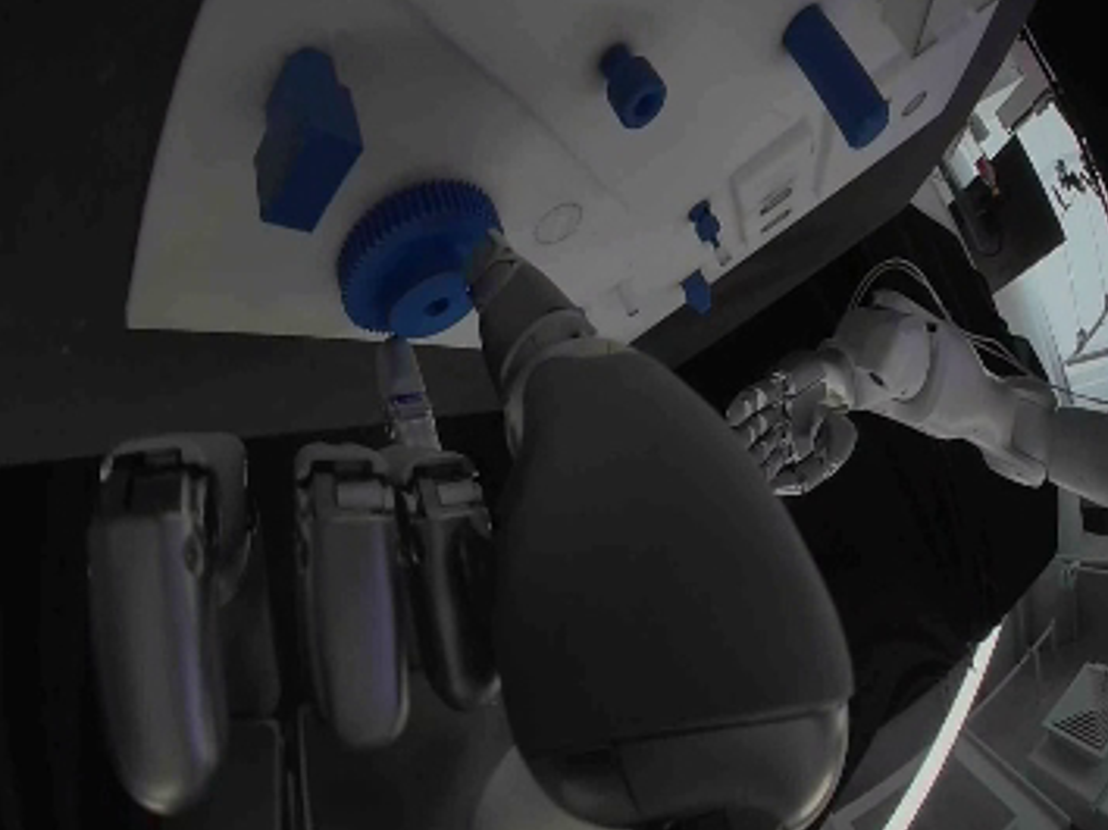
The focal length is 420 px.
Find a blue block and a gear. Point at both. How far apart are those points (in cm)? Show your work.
Blue block: at (308, 136), depth ≈ 6.2 cm
Gear: at (414, 258), depth ≈ 12.6 cm
Offset across the image ≈ 0.5 cm
Depth offset = 12.6 − 6.2 = 6.4 cm
Total distance = √(offset across the image² + depth offset²) = √(0.5² + 6.4²) = 6.4 cm
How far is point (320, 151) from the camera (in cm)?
6.5
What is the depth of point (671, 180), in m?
0.18
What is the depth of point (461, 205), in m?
0.12
